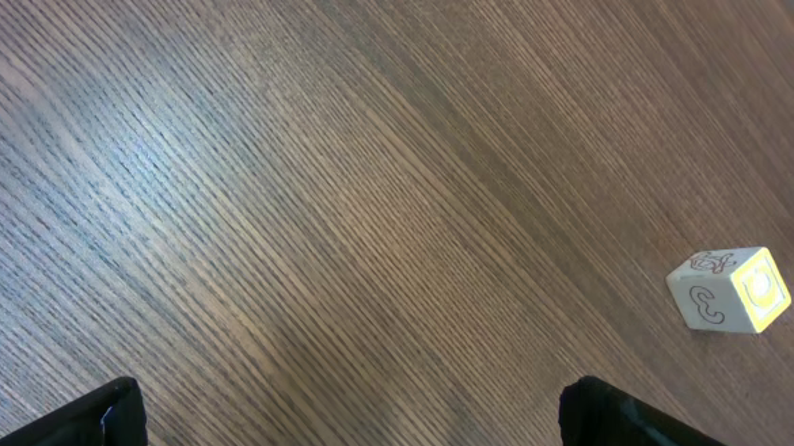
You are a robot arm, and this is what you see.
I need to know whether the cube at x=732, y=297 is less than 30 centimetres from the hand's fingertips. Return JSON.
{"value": true}
